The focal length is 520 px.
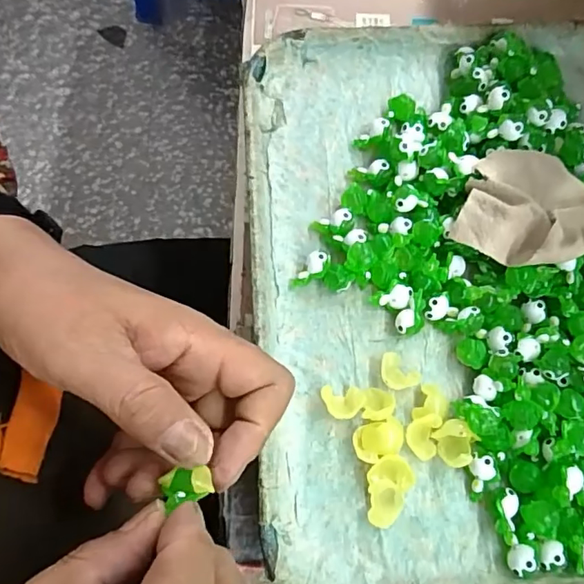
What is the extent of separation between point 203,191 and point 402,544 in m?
1.04

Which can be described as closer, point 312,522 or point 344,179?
point 312,522

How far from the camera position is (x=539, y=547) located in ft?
0.79

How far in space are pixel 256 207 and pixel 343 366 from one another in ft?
0.33

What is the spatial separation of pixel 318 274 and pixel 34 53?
1388 mm

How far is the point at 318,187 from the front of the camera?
0.33 m

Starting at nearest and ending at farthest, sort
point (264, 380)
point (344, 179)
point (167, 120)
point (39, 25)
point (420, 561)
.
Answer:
point (264, 380), point (420, 561), point (344, 179), point (167, 120), point (39, 25)

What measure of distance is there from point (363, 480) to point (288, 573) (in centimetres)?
5.8

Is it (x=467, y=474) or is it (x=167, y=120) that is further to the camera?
(x=167, y=120)

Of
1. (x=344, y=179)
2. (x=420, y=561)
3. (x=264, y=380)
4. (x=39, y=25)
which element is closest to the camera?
(x=264, y=380)

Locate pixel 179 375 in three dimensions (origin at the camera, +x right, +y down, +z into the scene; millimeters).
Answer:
(-47, 36, 226)

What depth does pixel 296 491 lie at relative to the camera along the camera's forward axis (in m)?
0.26

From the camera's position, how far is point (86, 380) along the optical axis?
199mm

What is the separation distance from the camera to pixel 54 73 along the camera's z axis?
1344mm

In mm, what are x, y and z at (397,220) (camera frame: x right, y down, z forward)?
(62, -41, 304)

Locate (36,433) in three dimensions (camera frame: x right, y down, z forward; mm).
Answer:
(-132, 74, 281)

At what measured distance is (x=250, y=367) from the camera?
0.23 meters

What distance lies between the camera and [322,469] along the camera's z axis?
270 mm

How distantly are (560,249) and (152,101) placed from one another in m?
1.23

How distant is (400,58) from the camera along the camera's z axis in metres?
0.36

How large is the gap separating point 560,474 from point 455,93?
0.24m

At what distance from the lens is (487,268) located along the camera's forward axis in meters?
0.30

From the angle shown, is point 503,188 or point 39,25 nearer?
point 503,188
